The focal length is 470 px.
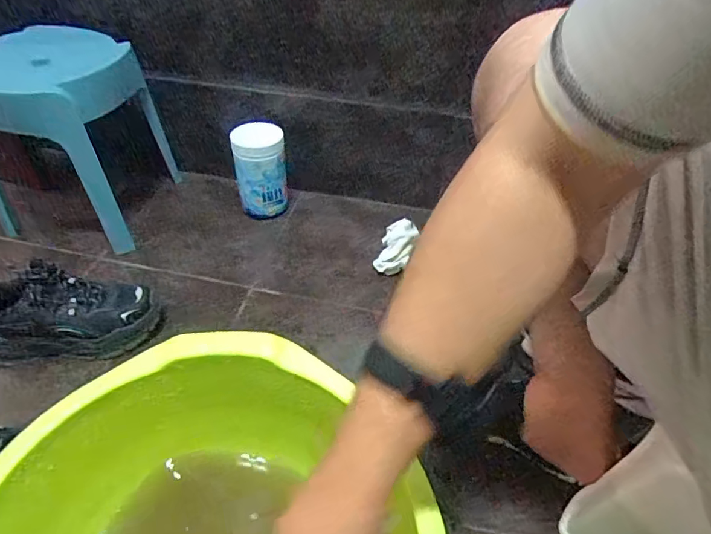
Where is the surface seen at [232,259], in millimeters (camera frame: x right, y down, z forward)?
(-226, -13, 854)

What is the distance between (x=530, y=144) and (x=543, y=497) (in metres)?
0.482

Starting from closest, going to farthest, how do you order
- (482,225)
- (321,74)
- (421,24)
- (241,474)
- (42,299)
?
(482,225)
(241,474)
(42,299)
(421,24)
(321,74)

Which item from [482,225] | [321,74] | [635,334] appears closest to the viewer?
[482,225]

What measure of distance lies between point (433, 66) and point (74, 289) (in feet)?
2.217

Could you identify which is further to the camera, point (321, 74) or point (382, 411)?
point (321, 74)

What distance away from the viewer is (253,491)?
56.5 centimetres

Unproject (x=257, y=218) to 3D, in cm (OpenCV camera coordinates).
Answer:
(-19.9, -9.8, 94.2)

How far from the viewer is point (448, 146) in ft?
3.013

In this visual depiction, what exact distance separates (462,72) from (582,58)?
0.654m

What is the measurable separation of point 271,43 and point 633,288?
68.1 cm

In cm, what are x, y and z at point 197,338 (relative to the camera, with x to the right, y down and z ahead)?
(-16.5, 7.5, 47.9)

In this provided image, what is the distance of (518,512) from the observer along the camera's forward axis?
56.1 centimetres

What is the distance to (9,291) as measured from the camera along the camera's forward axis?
0.616 m

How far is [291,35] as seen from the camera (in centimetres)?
79.8

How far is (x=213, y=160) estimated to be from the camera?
106.2 cm

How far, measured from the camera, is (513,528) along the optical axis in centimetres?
55.2

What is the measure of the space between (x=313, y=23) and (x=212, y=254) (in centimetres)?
42.8

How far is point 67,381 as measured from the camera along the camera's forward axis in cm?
66.2

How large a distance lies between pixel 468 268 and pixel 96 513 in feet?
1.525

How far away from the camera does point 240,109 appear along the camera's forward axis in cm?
92.9

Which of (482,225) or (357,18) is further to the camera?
(357,18)

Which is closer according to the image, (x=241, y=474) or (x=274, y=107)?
(x=241, y=474)
